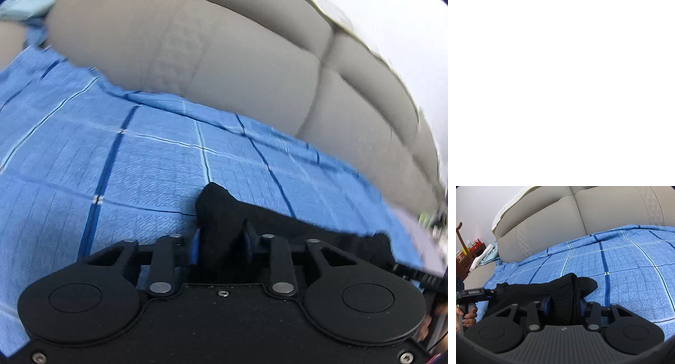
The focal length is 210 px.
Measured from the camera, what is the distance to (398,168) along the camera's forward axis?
670 millimetres

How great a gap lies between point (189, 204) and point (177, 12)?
1.176 feet

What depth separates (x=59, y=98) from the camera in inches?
8.48

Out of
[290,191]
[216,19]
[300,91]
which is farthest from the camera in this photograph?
[300,91]

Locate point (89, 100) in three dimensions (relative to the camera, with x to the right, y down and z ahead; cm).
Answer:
(-19.9, -11.5, 25.0)

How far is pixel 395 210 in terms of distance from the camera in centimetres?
73.6

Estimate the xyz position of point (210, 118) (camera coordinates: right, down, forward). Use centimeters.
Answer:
(-2.3, -10.3, 35.3)

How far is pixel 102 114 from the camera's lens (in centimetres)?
23.5

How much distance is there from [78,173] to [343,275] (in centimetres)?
19.8

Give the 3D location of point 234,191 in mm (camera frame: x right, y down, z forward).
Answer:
(13, 15, 229)

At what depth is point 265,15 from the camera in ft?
1.155

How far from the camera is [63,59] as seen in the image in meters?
0.267

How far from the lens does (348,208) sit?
0.345 meters

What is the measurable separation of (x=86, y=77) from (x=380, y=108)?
0.807 m

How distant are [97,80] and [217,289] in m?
0.388

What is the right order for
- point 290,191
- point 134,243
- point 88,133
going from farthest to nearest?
point 290,191 > point 88,133 > point 134,243

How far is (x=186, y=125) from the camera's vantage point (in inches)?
12.14

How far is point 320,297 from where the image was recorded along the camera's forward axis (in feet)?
0.169

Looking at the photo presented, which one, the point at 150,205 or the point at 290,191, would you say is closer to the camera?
the point at 150,205

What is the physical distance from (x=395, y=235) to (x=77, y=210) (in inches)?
24.94

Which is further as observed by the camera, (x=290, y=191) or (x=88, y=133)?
(x=290, y=191)

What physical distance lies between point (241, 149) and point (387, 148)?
2.081 ft

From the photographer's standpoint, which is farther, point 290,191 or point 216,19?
point 216,19
